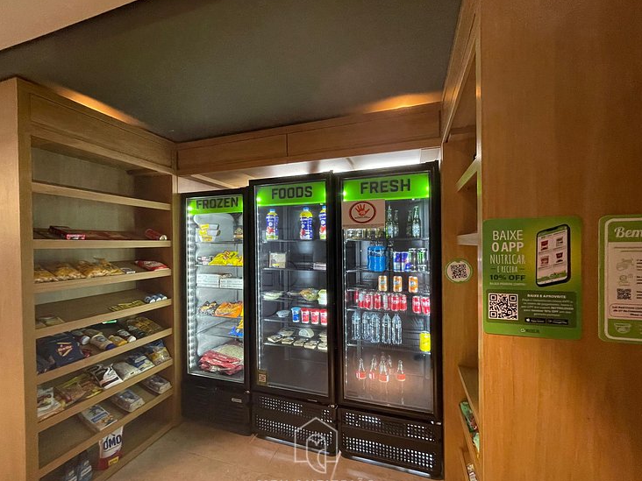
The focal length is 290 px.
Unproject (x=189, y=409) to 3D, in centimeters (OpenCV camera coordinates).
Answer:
(-109, 139, 229)

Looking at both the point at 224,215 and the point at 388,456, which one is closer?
the point at 388,456

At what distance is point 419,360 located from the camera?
2130 millimetres

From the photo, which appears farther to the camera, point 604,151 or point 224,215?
point 224,215

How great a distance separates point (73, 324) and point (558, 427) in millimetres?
2203

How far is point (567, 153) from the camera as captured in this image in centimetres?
71

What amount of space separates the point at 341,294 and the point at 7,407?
1.89 m

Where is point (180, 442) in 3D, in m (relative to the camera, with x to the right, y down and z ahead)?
(-1.06, 1.52, 2.09)

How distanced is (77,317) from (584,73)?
2542 millimetres

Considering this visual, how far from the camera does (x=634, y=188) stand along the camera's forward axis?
67cm

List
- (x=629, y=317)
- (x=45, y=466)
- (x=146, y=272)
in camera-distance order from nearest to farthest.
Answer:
(x=629, y=317)
(x=45, y=466)
(x=146, y=272)

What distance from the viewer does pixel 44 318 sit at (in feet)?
5.14

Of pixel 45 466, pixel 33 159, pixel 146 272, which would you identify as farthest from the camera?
pixel 146 272

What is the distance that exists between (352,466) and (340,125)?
2.29m

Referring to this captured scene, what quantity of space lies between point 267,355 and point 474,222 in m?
1.86

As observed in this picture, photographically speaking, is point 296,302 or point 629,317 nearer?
point 629,317

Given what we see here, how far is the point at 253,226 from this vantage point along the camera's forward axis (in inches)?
84.9

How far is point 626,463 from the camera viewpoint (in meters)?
0.66

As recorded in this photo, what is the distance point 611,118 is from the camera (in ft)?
2.26

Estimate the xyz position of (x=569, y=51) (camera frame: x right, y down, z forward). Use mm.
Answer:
(596, -454, 711)

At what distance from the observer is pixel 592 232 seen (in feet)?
2.27

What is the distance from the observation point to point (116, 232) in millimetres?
2152

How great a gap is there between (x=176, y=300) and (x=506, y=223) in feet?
7.72
